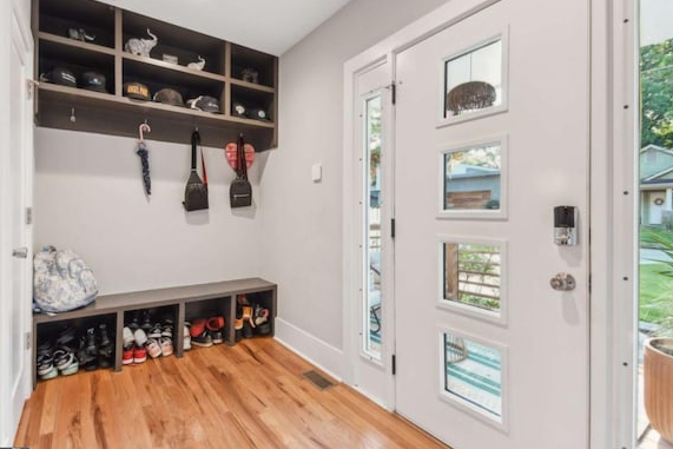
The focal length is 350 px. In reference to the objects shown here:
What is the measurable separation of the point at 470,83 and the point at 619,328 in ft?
3.61

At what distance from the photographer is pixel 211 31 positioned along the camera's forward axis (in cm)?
258

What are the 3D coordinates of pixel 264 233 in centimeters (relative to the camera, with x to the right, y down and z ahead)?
(-69, 9, 330)

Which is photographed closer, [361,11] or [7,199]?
[7,199]

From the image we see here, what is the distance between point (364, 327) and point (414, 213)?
0.82 metres

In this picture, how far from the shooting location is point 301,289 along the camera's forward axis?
276 cm

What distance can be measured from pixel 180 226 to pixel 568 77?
2.86m

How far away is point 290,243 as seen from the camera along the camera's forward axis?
2914 millimetres

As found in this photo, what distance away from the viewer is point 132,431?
67.5 inches

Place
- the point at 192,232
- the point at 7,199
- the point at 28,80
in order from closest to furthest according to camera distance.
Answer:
the point at 7,199
the point at 28,80
the point at 192,232

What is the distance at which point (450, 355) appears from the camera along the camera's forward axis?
5.46 feet

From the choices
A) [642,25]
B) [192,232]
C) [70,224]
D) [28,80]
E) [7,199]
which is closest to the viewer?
[642,25]

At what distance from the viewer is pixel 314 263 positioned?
103 inches

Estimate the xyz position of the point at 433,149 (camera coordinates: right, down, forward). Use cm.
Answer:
(47, -37, 170)

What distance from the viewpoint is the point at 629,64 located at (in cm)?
111

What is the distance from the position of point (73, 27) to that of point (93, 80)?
0.57 meters

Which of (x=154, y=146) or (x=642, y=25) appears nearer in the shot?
(x=642, y=25)

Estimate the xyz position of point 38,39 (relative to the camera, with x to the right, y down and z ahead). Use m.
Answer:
(-1.84, -1.14, 2.10)

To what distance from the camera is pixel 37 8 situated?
6.75 ft

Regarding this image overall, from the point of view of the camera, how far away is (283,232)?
301cm

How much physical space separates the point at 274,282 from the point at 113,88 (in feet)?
6.38

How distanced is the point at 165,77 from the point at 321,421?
2.71 metres
